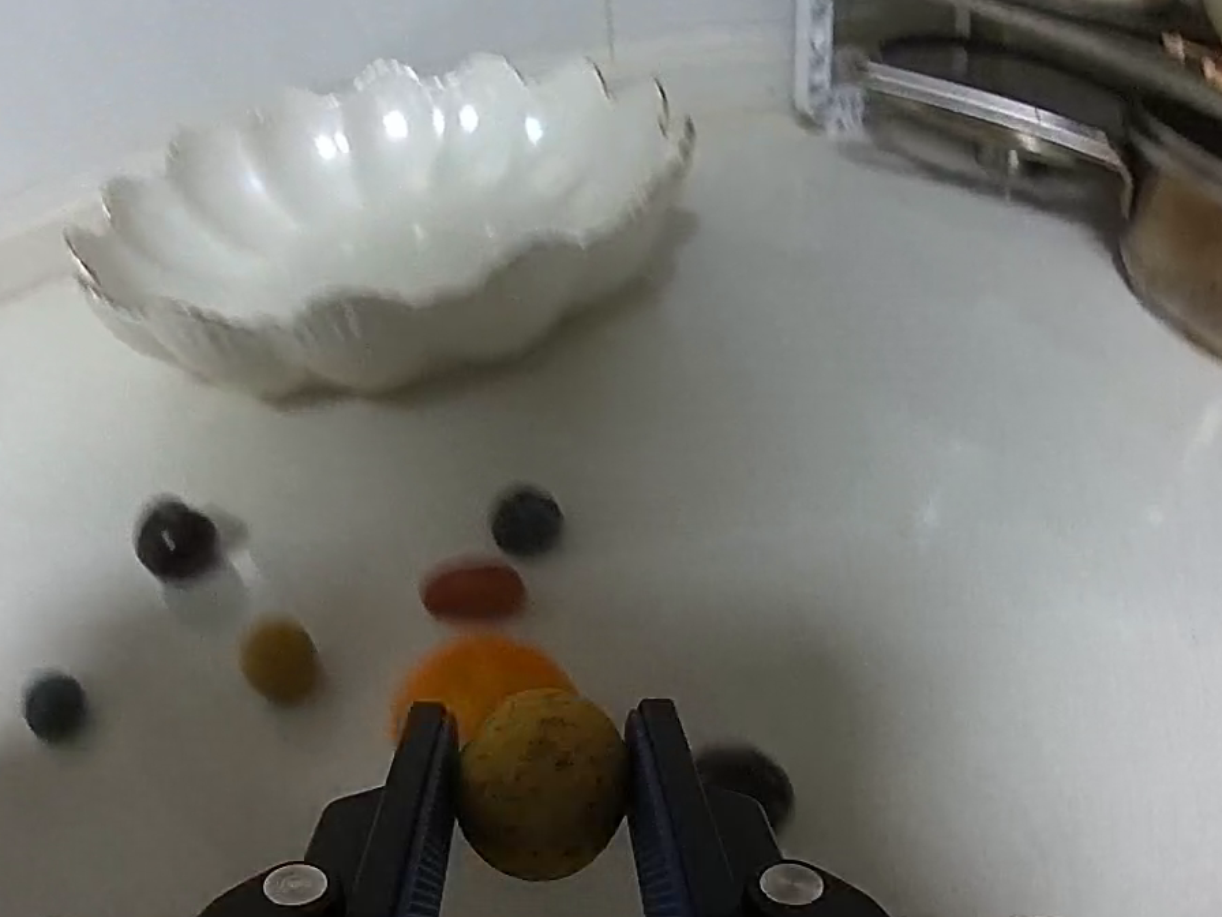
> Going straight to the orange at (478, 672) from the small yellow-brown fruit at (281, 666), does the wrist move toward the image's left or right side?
right
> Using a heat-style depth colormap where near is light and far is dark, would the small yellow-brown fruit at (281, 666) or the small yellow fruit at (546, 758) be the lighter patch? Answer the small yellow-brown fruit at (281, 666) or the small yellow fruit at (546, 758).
the small yellow fruit
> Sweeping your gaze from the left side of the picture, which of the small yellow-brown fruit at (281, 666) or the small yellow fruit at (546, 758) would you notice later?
the small yellow fruit
